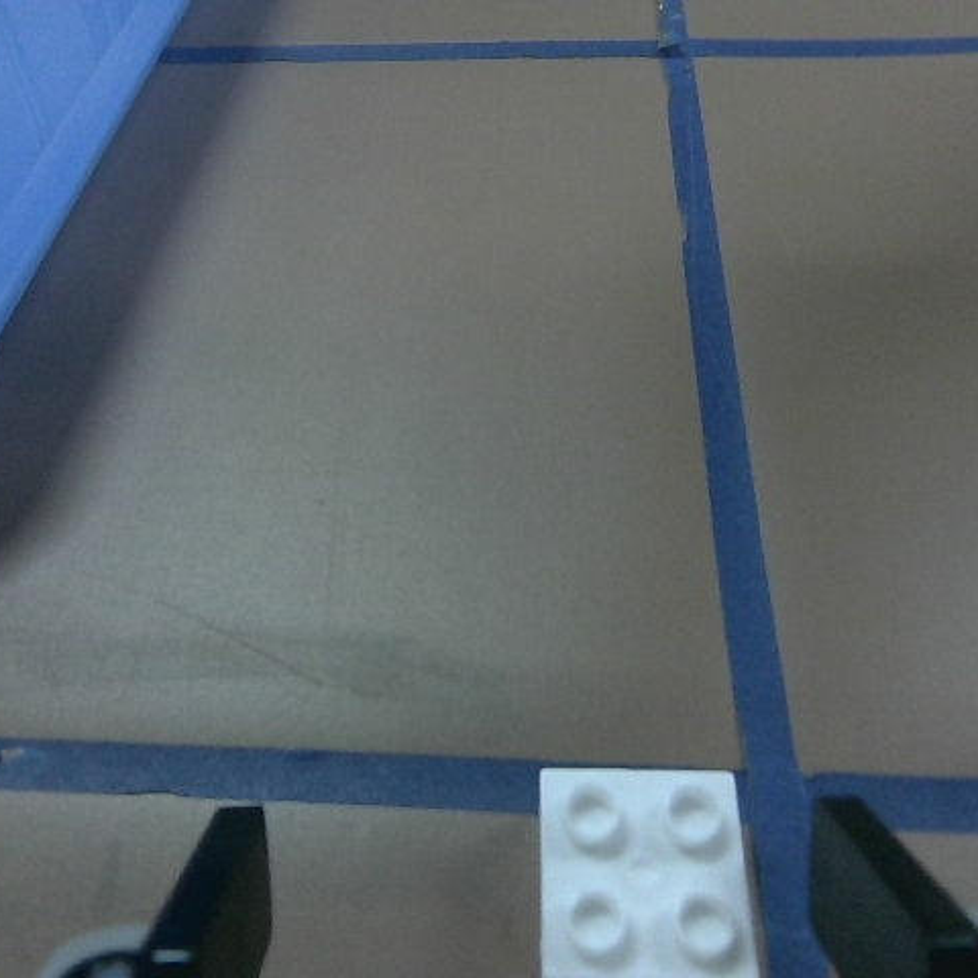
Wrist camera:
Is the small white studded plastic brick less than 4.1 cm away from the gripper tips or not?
Yep
